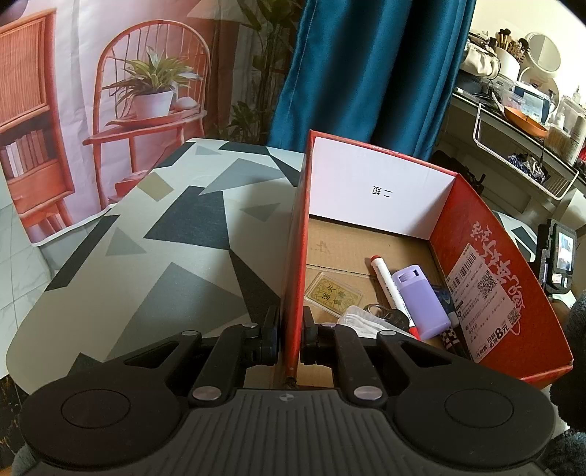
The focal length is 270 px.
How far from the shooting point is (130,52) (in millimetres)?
508

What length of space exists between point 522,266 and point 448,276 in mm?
125

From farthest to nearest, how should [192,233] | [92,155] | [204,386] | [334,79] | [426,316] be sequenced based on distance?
[92,155] > [334,79] > [192,233] > [426,316] > [204,386]

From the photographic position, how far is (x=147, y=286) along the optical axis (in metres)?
0.241

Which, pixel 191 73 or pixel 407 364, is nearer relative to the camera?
pixel 407 364

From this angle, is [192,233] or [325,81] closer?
[192,233]

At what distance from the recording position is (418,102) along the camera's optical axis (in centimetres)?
45.9

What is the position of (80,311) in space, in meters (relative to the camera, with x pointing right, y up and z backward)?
(-0.198, -0.058, -0.197)

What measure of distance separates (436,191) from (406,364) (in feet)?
1.075

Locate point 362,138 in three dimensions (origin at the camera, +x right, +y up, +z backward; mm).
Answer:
(147, 229, -519)

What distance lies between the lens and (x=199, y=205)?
357mm

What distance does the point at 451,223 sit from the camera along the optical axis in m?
0.315

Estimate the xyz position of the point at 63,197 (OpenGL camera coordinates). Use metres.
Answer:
(-0.668, 0.152, -0.587)

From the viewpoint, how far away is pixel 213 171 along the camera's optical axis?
436 mm

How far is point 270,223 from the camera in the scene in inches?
13.98

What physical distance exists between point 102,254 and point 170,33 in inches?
28.25

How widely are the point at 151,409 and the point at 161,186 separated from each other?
1.278 ft

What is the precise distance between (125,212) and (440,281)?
423 mm

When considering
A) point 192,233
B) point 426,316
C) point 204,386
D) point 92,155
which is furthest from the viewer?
point 92,155

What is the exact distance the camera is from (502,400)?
0.046 meters

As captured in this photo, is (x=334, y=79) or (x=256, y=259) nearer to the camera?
(x=256, y=259)

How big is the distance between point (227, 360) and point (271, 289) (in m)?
0.200

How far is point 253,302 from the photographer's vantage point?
25.7 centimetres
